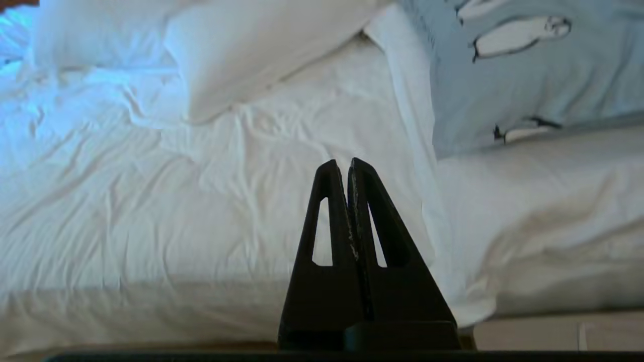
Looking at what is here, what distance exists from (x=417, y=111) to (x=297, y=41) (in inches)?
16.28

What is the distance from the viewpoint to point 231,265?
0.55 meters

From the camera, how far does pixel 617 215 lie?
1.321 feet

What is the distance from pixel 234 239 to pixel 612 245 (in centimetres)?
54.6

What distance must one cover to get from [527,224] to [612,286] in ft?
0.50

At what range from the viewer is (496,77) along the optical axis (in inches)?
16.99

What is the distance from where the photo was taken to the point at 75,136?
891 millimetres

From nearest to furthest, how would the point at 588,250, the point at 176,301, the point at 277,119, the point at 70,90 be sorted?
the point at 588,250
the point at 176,301
the point at 277,119
the point at 70,90

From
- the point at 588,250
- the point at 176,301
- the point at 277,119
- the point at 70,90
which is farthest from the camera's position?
the point at 70,90

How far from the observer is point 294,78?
898mm

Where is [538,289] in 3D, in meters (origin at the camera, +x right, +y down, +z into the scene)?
(0.299, 0.149, 0.452)

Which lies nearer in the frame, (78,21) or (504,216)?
(504,216)

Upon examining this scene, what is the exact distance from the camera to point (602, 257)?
416 mm

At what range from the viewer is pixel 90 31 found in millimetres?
1085

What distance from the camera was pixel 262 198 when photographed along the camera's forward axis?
62.1 cm

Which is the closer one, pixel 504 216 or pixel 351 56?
pixel 504 216

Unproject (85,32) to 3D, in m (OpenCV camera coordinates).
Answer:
(-0.802, -0.504, 1.090)

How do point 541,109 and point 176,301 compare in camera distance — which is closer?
point 541,109

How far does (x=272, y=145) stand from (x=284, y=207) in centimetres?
18.4

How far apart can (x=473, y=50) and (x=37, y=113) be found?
123.3cm

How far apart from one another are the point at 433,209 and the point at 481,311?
0.16 m

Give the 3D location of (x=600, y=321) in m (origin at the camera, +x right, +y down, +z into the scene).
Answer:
(0.393, 0.198, 0.461)

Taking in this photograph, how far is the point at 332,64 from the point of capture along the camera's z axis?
0.92 m
